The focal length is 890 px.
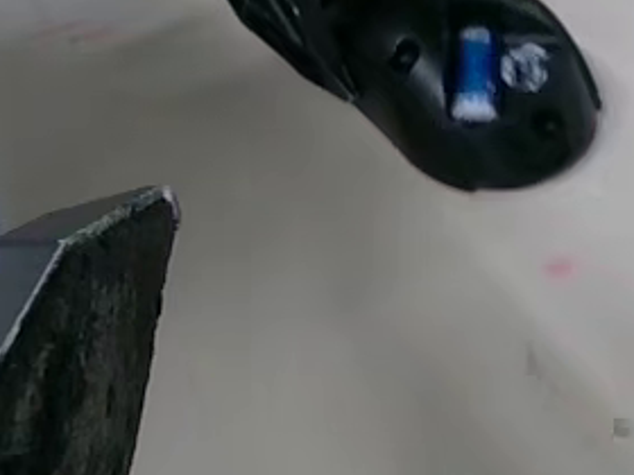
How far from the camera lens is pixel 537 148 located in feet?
0.75

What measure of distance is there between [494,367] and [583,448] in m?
0.03

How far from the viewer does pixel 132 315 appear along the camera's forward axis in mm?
91

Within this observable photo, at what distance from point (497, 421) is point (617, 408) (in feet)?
0.09

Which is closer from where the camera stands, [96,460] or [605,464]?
[96,460]

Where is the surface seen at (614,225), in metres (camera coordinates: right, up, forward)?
(0.077, 0.003, 0.223)

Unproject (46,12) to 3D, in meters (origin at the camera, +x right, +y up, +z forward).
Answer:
(-0.096, 0.081, 0.320)

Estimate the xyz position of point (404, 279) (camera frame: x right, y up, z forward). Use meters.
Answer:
(0.022, -0.010, 0.220)

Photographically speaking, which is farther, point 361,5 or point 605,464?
point 361,5

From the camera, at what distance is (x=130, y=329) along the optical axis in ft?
0.29

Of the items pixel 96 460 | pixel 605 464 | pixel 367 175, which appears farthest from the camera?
pixel 367 175

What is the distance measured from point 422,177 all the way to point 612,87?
0.222 feet

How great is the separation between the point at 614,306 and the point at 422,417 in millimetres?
54

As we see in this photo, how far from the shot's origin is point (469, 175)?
0.23m

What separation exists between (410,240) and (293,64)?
6.6cm

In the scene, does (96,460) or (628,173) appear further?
(628,173)

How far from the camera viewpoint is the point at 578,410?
189 millimetres

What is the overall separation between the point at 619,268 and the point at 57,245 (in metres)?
0.17

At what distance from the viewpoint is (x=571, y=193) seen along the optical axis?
0.763 feet

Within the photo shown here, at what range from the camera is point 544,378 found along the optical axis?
195mm

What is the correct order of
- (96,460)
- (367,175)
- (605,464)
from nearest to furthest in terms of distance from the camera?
(96,460)
(605,464)
(367,175)

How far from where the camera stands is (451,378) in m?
0.20

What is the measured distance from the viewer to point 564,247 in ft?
0.72
